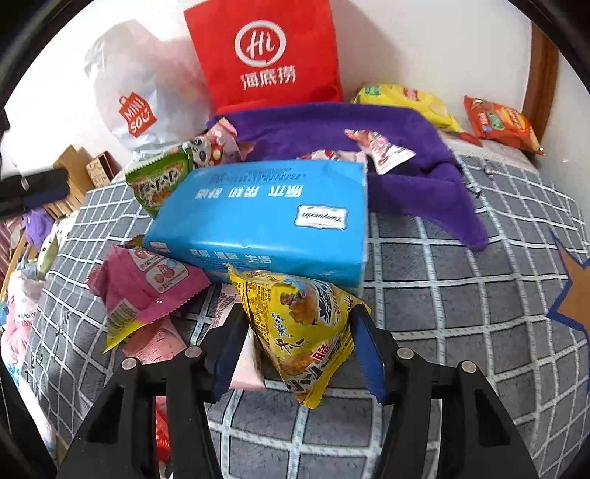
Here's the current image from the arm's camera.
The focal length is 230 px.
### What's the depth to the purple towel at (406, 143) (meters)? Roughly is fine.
~0.24 meters

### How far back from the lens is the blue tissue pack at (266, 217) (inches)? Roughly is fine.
~5 inches

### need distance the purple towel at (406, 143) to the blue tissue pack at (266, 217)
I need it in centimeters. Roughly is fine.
~22 centimeters

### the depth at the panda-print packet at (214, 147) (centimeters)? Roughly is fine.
~23 centimeters

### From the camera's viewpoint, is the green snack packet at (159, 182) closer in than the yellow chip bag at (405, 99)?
yep

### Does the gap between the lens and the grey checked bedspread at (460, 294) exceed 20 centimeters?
nope

